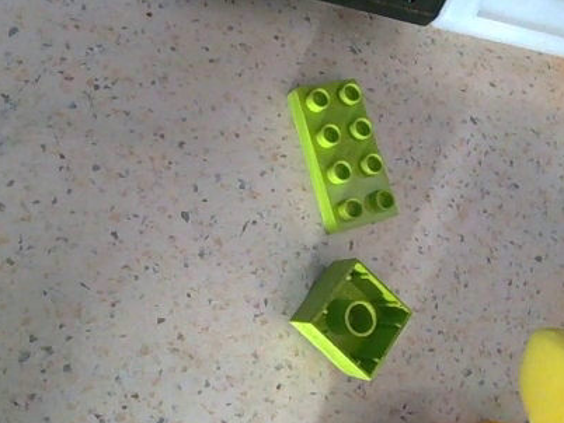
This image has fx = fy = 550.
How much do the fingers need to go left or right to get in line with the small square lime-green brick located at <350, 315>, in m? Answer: Right 0.039 m.
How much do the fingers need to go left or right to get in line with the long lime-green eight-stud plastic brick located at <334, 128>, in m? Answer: Right 0.034 m.
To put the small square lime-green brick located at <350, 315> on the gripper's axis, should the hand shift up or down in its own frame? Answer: Down.
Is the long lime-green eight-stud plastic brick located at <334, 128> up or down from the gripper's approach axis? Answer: Down.
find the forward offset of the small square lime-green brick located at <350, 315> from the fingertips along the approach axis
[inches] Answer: 3.7 in.
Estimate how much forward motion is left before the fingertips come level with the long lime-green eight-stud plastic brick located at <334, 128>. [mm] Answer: 142 mm.
